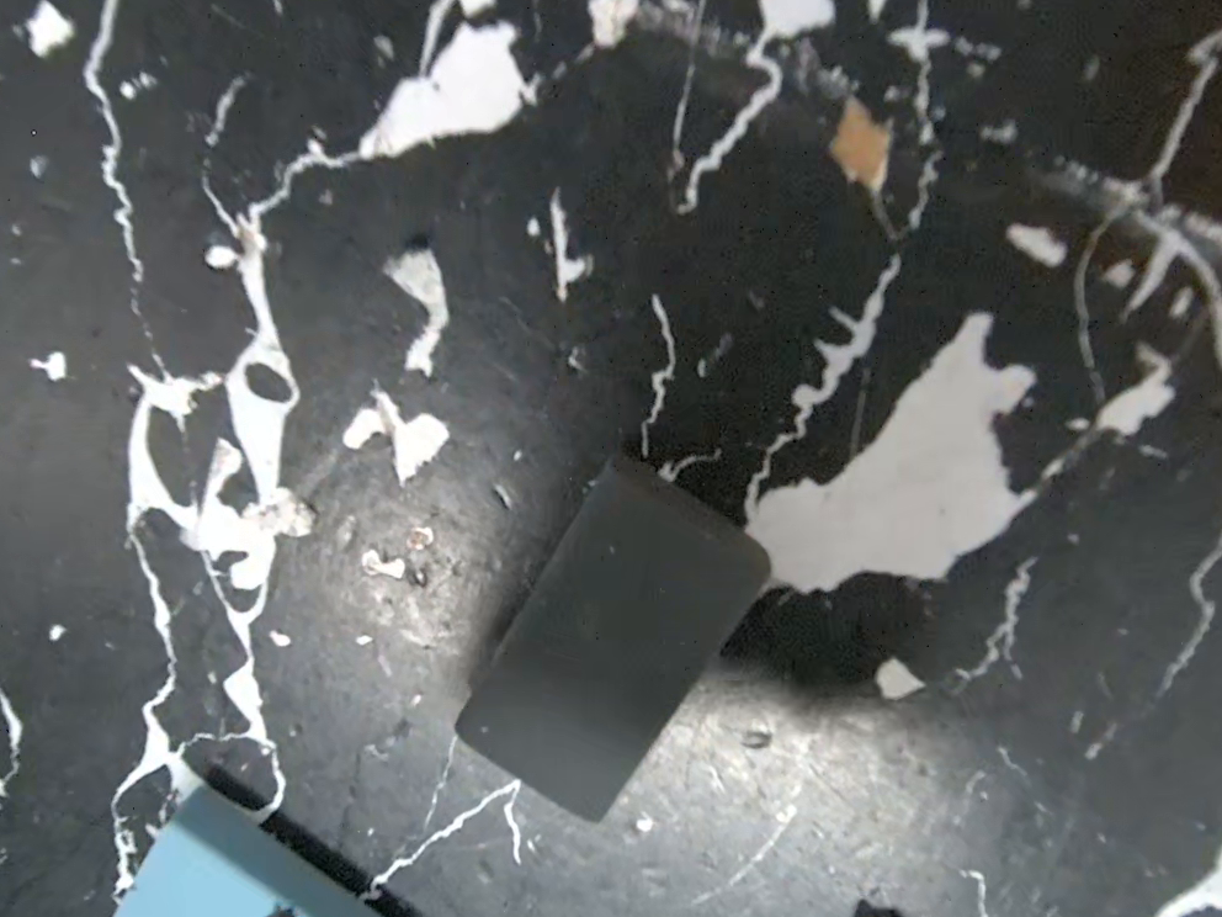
Prompt: What displacement of the dark eraser seen at (x=649, y=582), in camera-frame left/right, up/down and forward/back, would make it coincide with the blue eraser seen at (x=222, y=875)?
Options: 6.5 centimeters to the left / 4.6 centimeters up / 2.3 centimeters forward | 6.5 centimeters to the right / 4.6 centimeters up / 2.3 centimeters forward | 6.5 centimeters to the right / 4.6 centimeters down / 2.3 centimeters forward | 6.5 centimeters to the left / 4.6 centimeters down / 2.3 centimeters forward
Response: 6.5 centimeters to the left / 4.6 centimeters down / 2.3 centimeters forward

Prompt: Based on the photo, is the dark eraser seen at (x=649, y=582) narrow enough to grip with fingers that open to 1.3 centimeters?
Options: Yes | No
Response: No

